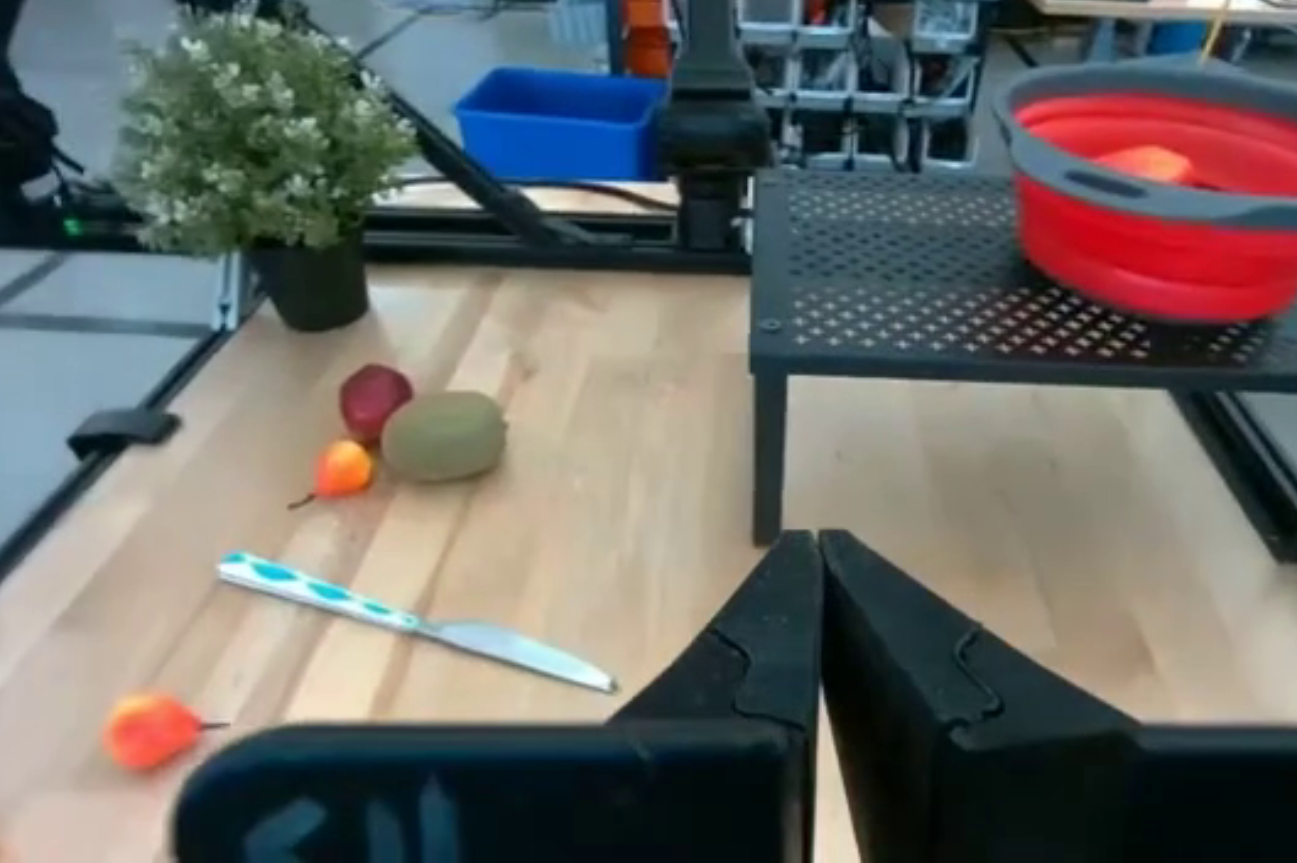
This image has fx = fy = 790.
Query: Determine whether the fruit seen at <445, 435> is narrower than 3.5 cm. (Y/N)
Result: N
